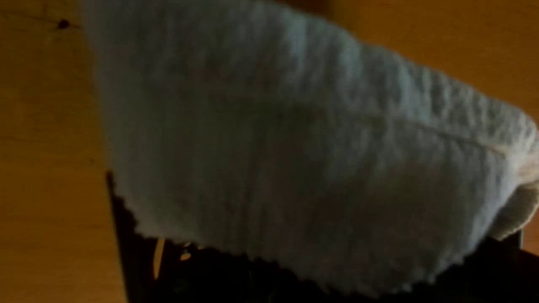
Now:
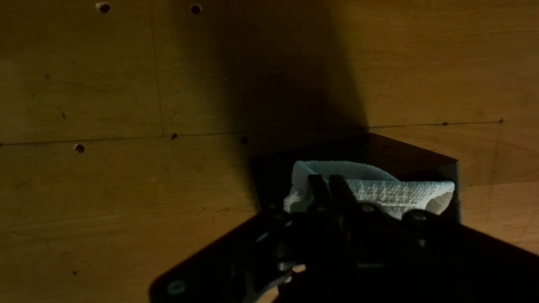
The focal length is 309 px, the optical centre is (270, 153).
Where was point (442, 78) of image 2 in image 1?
[467, 51]
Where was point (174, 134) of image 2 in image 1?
[63, 22]
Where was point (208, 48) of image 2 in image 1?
out of view
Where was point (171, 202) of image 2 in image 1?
[35, 138]
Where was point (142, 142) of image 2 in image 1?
[1, 21]
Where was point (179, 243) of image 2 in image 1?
[36, 213]
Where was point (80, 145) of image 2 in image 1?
out of view
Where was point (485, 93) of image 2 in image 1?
[511, 85]
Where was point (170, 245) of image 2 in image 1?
[18, 214]
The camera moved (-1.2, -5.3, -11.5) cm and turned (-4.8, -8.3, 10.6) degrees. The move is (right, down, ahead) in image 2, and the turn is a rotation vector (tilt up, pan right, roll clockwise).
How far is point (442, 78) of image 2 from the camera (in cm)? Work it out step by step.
Match in image 1: (467, 51)
Lens distortion: small
With the camera's turn undone = (467, 51) rotated by (4.8, 8.3, -10.6) degrees = (517, -37)
Parallax in y = -37 − 78 = -115 px
Pixels from centre = -37 − 153 = -190 px
Depth = (focal length × move down − pixels from centre × move ahead) / parallax = (309 × (-5.3) − (-190) × (-11.5)) / (-115) = (-1637.7 − 2185) / (-115) = -3822.7 / (-115) = 33.2 cm
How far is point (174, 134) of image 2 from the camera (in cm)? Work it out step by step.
Match in image 1: (63, 22)
Lens distortion: small
With the camera's turn undone = (63, 22) rotated by (4.8, 8.3, -10.6) degrees = (96, 38)
Parallax in y = 38 − 134 = -96 px
Pixels from centre = 38 − 153 = -115 px
Depth = (focal length × move down − pixels from centre × move ahead) / parallax = (309 × (-5.3) − (-115) × (-11.5)) / (-96) = (-1637.7 − 1322.5) / (-96) = -2960.2 / (-96) = 30.8 cm
